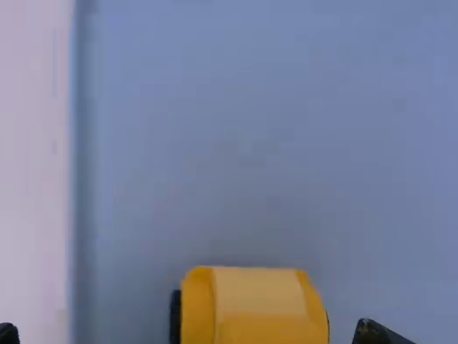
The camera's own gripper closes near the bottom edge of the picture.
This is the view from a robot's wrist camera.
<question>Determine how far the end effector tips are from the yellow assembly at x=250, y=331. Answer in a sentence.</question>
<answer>It's 2.3 cm.</answer>
